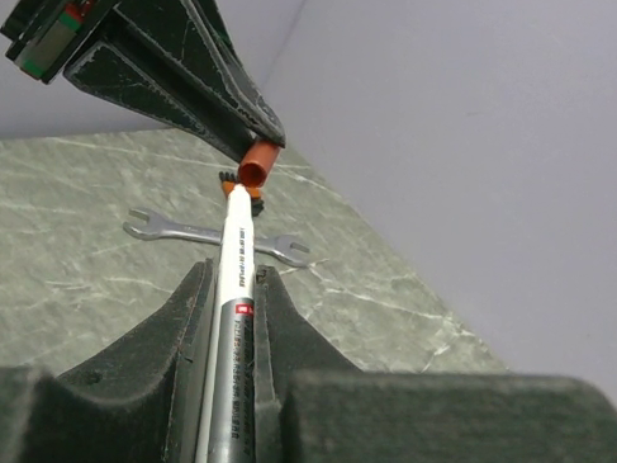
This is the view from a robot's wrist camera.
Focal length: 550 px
Is distance camera to point (573, 9) smaller than 39 centimeters? True or false?
Answer: False
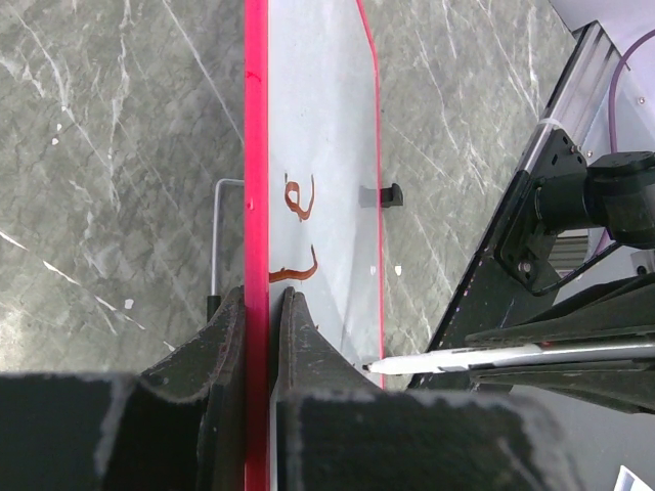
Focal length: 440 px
Is distance camera to point (499, 77) smaller than 39 centimeters? True or false?
Answer: False
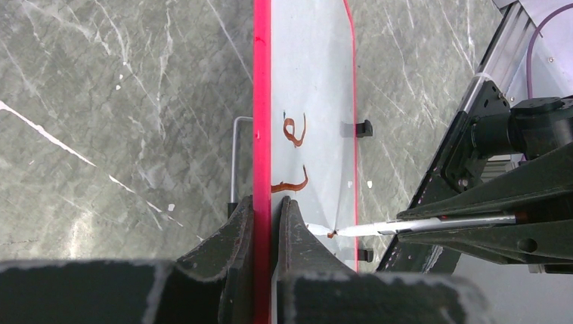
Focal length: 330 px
Is distance camera to point (408, 149) smaller than 100 centimeters? True or false?
Answer: True
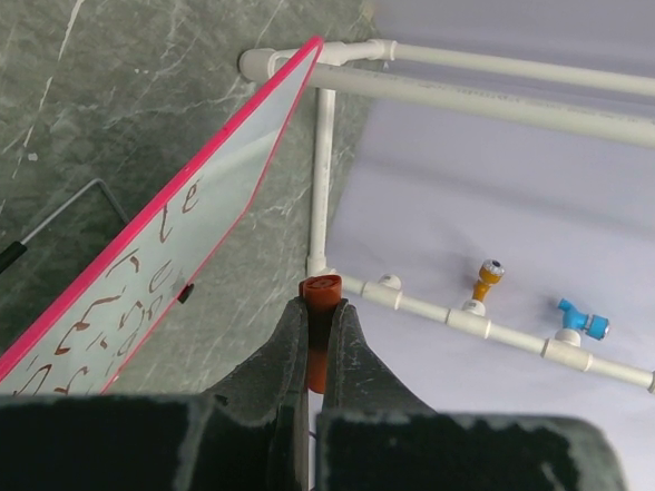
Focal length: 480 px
Is distance camera to point (441, 174) smaller than 70 centimeters? True or false?
Answer: False
